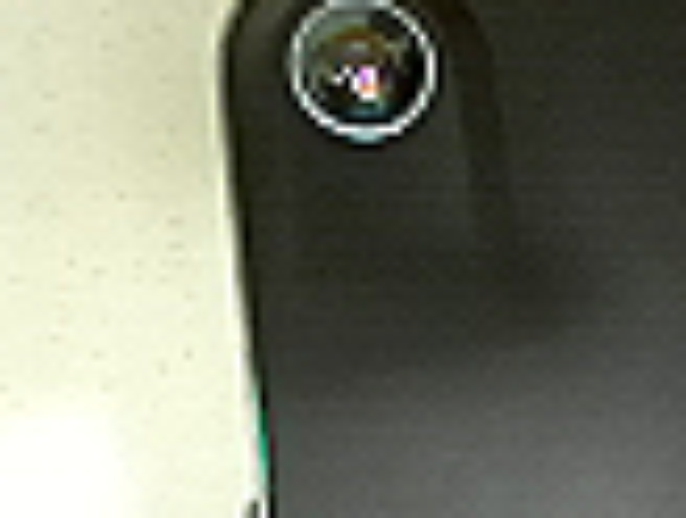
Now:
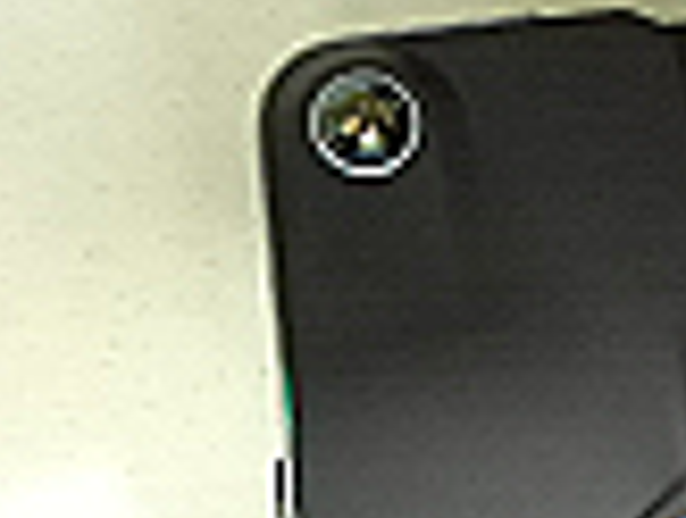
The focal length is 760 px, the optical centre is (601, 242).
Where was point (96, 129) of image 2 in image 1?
[34, 59]
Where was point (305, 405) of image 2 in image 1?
[283, 436]
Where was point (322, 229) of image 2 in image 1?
[303, 205]
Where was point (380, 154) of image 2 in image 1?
[381, 111]
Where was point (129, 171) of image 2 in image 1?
[76, 110]
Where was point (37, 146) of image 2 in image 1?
out of view
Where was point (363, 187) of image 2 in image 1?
[359, 153]
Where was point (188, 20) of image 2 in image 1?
out of view
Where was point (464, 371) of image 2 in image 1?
[489, 393]
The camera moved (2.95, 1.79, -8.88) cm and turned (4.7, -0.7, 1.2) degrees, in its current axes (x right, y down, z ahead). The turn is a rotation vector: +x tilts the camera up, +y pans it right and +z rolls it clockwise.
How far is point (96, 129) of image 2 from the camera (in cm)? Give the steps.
Match in image 1: (34, 59)
Lens distortion: small
With the camera's turn undone = (34, 59) rotated by (-4.7, 0.7, -1.2) degrees = (54, 137)
Shift in x = 54 − 96 = -42 px
Pixels from centre = 54 − 601 = -547 px
Depth = (focal length × move right − pixels from centre × move ahead) / shift = (760 × 2.95 − (-547) × (-8.88)) / (-42) = (2242 − 4857.36) / (-42) = -2615.36 / (-42) = 62.3 cm
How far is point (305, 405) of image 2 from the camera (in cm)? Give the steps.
Match in image 1: (283, 436)
Lens distortion: small
With the camera's turn undone = (283, 436) rotated by (-4.7, 0.7, -1.2) degrees = (291, 510)
Shift in y = 510 − 405 = 105 px
Pixels from centre = 510 − 242 = 268 px
Depth = (focal length × move down − pixels from centre × move ahead) / shift = (760 × 1.79 − 268 × (-8.88)) / 105 = (1360.4 − (-2379.84)) / 105 = 3740.24 / 105 = 35.6 cm
